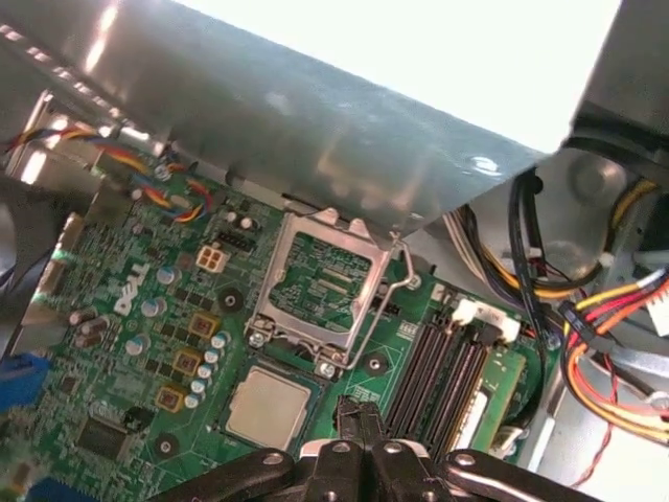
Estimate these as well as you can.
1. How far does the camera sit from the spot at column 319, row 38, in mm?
61 mm.
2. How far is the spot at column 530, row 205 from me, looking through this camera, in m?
0.212 m.
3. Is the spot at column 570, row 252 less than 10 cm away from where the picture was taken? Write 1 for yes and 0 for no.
0
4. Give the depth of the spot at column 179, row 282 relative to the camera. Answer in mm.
201 mm.
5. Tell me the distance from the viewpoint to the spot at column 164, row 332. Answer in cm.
19.9 cm.
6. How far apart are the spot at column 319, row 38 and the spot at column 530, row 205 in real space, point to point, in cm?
18.3 cm.
